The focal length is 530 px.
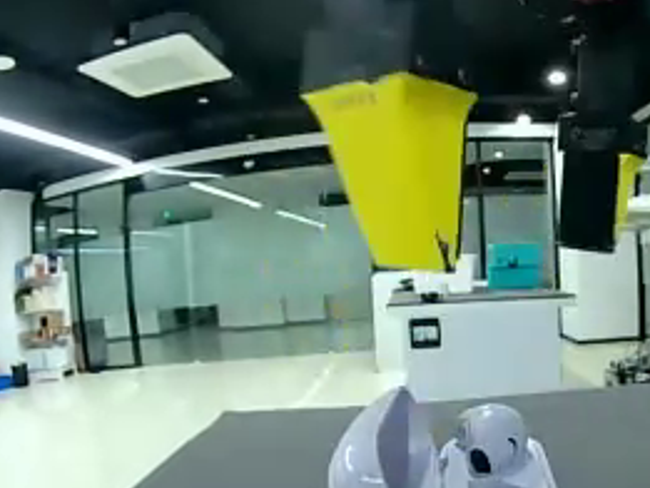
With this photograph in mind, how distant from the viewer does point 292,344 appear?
5.110 meters

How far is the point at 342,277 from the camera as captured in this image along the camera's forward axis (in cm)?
520.1

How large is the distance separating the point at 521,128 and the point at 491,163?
0.463 metres

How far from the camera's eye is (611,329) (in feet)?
13.396

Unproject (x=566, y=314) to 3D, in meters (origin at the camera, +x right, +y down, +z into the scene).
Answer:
(2.097, 0.597, 4.205)

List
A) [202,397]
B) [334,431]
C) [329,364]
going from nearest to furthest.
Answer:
[334,431] → [202,397] → [329,364]

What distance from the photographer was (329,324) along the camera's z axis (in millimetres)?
5137

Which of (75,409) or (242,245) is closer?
(75,409)

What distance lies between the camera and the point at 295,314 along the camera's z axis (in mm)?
5249

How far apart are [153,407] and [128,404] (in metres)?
0.309

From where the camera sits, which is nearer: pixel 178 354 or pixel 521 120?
pixel 521 120

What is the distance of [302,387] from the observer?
3767 mm

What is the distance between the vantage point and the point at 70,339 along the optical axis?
220.96 inches

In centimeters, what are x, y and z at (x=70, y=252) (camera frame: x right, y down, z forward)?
(-316.2, -6.1, 591.7)

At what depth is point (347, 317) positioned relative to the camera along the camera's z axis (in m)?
5.141

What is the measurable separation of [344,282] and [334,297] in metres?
0.175

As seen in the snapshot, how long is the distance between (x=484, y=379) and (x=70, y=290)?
5218 mm

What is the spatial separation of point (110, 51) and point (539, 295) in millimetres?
3165

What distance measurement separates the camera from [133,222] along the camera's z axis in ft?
19.005

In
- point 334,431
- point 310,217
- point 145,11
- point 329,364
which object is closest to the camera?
point 334,431

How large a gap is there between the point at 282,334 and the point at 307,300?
42.0 cm

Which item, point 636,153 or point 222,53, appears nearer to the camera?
point 636,153

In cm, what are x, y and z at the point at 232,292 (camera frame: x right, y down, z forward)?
(-96.9, 46.1, 542.3)
